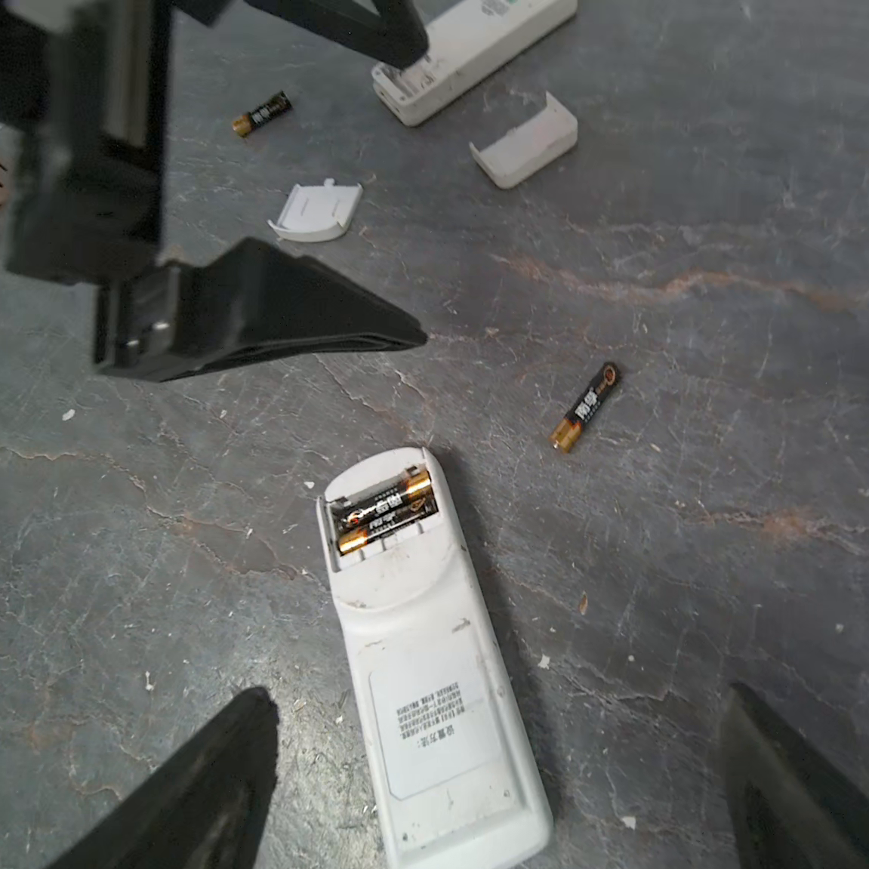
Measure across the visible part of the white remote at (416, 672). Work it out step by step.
Actual size ≈ 5.7 cm
Edges: (353, 688), (499, 652)
Size in pixels = sqrt((499 - 353)^2 + (688 - 652)^2) = 150 px
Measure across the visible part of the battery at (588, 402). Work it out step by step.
Actual size ≈ 4.4 cm
Edges: (556, 448), (615, 366)
Size in pixels = sqrt((615 - 556)^2 + (448 - 366)^2) = 101 px
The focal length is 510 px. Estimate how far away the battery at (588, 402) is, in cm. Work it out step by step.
Distance = focal length * actual size / size in pixels = 510 * 4.4 / 101 = 22.2 cm
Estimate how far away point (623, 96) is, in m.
0.299
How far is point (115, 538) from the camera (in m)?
0.257
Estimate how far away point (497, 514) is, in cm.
22.0
